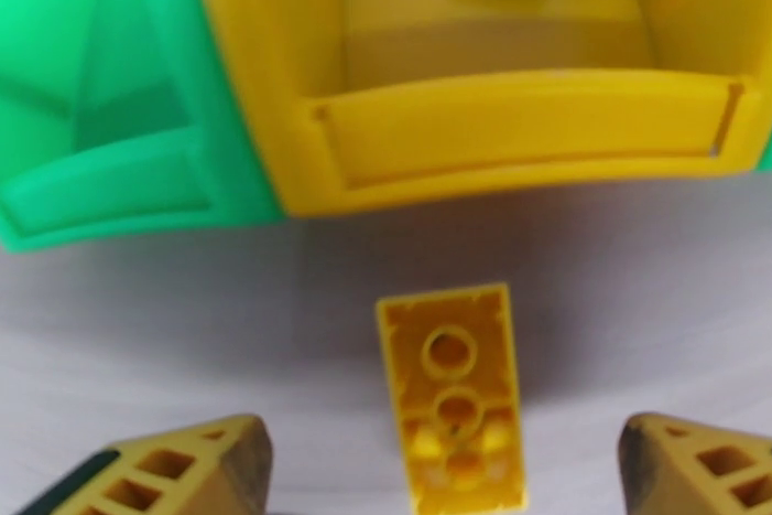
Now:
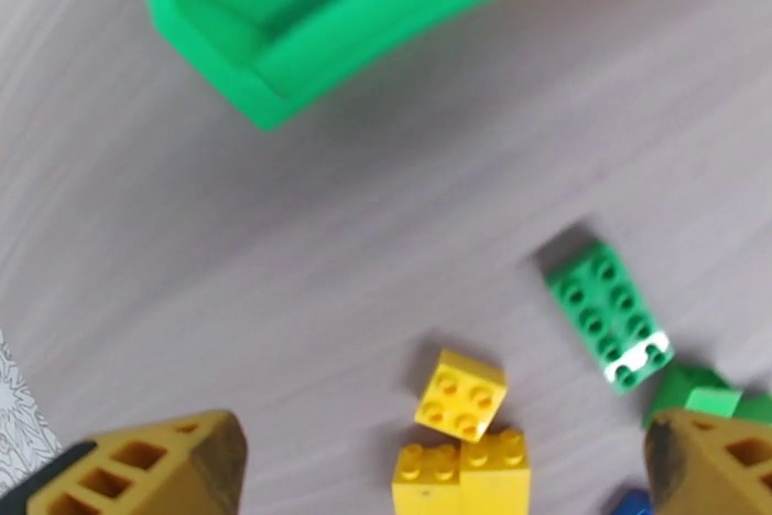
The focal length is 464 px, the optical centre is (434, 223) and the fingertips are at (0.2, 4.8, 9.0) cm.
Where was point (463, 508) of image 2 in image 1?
out of view
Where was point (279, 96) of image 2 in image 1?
[15, 228]
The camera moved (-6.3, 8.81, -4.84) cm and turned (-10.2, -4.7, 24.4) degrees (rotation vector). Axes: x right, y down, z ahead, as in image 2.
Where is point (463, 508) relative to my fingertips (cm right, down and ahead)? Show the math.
In image 1: out of view, so can't triangulate
Depth by eye ~ 18.5 cm
Right of the camera ~ 1.3 cm
Down from the camera ~ 13.5 cm
Offset = (right, down, depth) - fingertips = (1.3, 13.5, 18.5) - (0.2, 4.8, 9.0) = (1.1, 8.7, 9.5) cm
Between the fingers? no
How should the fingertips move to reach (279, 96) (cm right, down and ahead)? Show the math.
In image 1: (15, 228)
Lens distortion: too large to triangulate
Depth by eye ~ 16.3 cm
Right of the camera ~ -5.9 cm
Down from the camera ~ -4.8 cm
Offset = (right, down, depth) - fingertips = (-5.9, -4.8, 16.3) - (0.2, 4.8, 9.0) = (-6.1, -9.6, 7.3) cm
Between the fingers? no
